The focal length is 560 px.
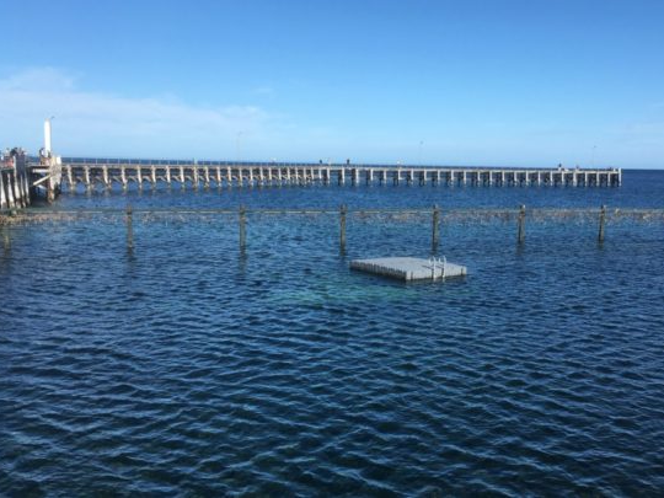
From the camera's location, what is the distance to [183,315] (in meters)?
29.0

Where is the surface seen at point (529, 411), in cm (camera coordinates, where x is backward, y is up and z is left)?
(-1809, -533, -648)

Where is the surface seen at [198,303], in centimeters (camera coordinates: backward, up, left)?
(-3155, -301, 740)

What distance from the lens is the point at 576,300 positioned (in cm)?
3258

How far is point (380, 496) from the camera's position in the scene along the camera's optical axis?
13506 millimetres

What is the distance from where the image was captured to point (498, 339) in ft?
82.7

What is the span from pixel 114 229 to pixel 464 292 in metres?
42.9

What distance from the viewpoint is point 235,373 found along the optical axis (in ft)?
69.8

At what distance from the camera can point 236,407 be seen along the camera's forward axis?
1835 cm

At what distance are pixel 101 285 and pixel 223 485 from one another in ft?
80.4

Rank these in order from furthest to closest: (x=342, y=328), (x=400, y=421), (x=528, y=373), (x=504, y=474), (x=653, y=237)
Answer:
(x=653, y=237) > (x=342, y=328) > (x=528, y=373) > (x=400, y=421) > (x=504, y=474)

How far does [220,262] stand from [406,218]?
3148 cm

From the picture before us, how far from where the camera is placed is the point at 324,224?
7150cm

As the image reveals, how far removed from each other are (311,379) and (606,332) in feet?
49.6

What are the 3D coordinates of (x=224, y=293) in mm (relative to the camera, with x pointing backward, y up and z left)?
(-33930, -2658, 6426)

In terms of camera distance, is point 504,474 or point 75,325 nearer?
point 504,474

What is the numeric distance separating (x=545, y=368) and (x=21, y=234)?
52087 mm

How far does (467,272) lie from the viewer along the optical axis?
1575 inches

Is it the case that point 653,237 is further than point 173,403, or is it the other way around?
point 653,237

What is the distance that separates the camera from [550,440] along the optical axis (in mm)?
16156

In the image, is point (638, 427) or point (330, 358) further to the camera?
point (330, 358)

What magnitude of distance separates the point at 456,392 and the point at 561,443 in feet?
13.8

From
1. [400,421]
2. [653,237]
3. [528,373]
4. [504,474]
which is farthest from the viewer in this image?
[653,237]
